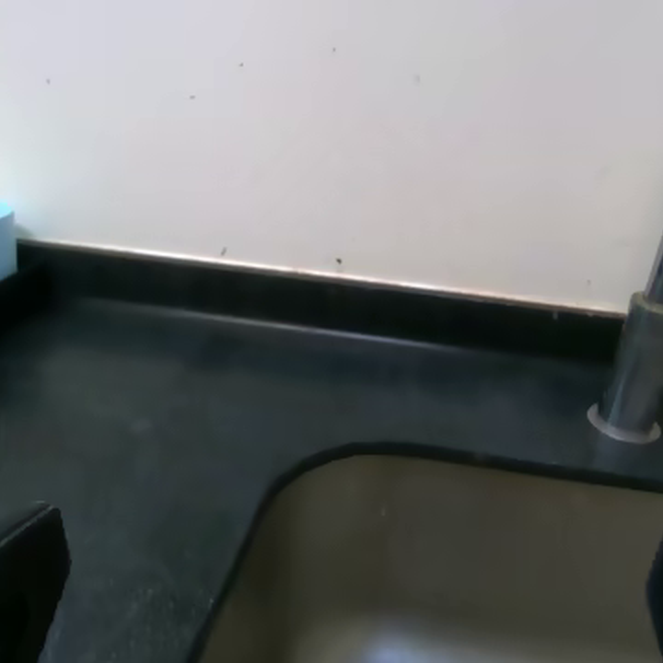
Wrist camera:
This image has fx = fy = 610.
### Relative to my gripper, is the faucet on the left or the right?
right

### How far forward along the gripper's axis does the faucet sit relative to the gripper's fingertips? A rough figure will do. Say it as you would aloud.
twenty-five centimetres

